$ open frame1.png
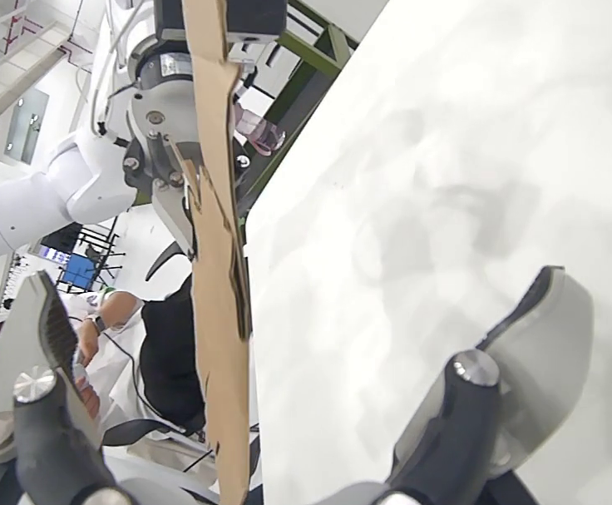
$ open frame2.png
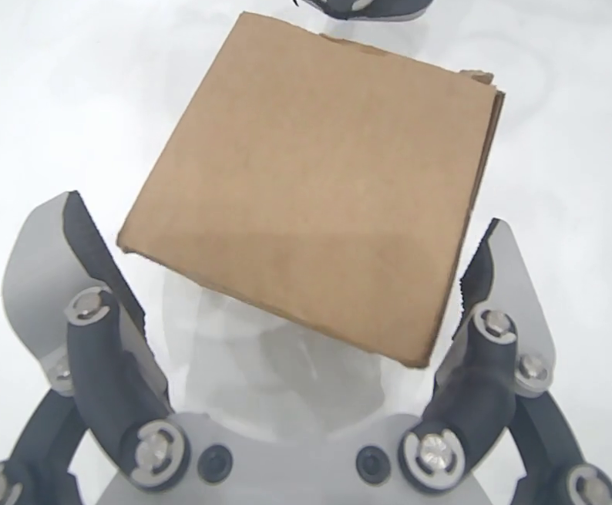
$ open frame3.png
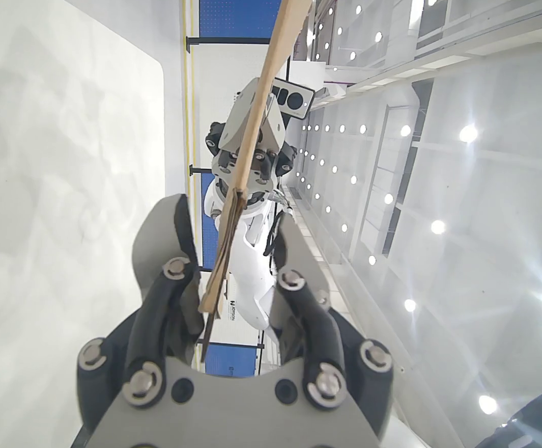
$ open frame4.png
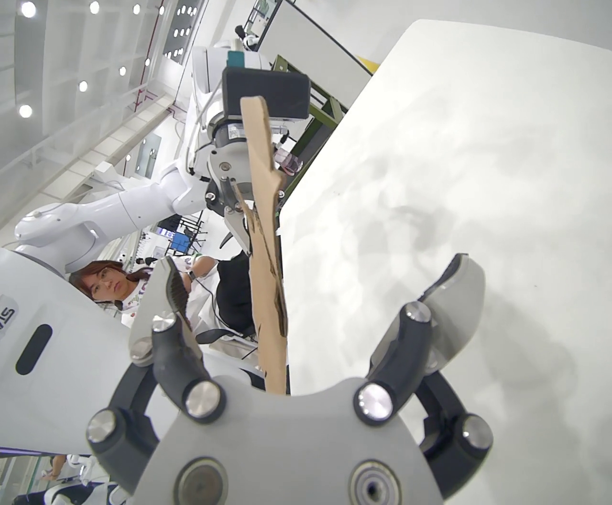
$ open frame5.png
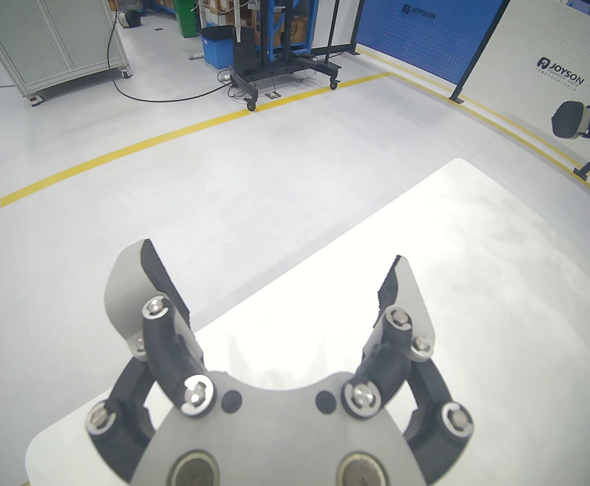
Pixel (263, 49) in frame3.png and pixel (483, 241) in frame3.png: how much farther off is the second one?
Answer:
1.020 metres
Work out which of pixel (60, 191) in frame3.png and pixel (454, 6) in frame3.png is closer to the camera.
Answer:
pixel (60, 191) in frame3.png
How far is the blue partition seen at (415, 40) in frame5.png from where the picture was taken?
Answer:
2.287 metres
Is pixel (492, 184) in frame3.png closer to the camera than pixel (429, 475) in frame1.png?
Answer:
no
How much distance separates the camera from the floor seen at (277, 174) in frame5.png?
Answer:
1.396 metres
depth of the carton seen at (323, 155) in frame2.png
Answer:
0.097 metres
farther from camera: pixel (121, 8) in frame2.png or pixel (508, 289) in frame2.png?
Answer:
pixel (121, 8) in frame2.png
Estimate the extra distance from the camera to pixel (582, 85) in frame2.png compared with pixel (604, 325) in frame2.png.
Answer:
0.026 metres
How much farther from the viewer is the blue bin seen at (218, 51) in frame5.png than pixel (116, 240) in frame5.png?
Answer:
1.088 metres
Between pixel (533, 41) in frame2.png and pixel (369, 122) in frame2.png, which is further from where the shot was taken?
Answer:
pixel (533, 41) in frame2.png
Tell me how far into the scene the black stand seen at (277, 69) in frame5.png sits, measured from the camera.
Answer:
1.910 metres
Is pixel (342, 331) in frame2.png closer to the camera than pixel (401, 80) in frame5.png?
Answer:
yes
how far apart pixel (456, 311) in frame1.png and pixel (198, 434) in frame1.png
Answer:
0.903 metres
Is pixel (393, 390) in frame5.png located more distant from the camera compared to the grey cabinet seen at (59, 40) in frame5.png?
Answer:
no
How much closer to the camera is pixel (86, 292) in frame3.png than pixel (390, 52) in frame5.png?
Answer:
2.225 metres
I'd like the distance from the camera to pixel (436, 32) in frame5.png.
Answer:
2.093 metres
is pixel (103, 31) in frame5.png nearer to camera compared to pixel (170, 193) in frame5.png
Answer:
no
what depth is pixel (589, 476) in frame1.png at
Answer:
0.208 metres
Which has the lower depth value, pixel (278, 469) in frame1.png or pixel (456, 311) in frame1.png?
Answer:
pixel (456, 311) in frame1.png
